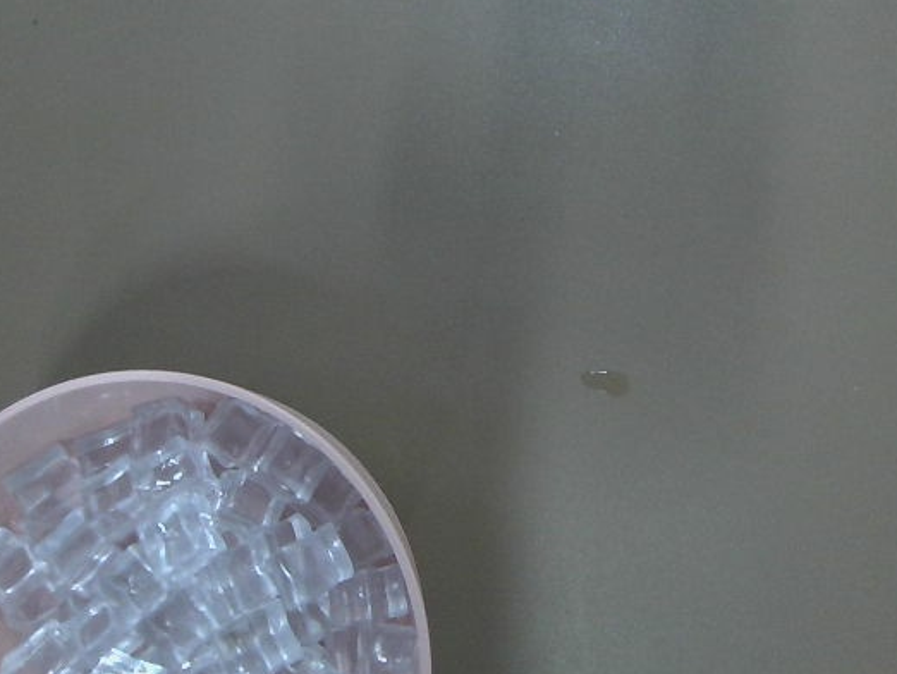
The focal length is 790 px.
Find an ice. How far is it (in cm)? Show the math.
Position in the image: (236, 428)
Edges: (208, 417), (260, 448)
Size in the image = √((260 - 208)² + (448 - 417)²) = 61 px
Real size ≈ 2.4 cm
Depth = focal length × real size / size in the image = 790 × 2.4 / 61 = 31.1 cm
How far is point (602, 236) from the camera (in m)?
0.366
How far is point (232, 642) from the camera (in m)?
0.306
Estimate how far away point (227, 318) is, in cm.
37.7
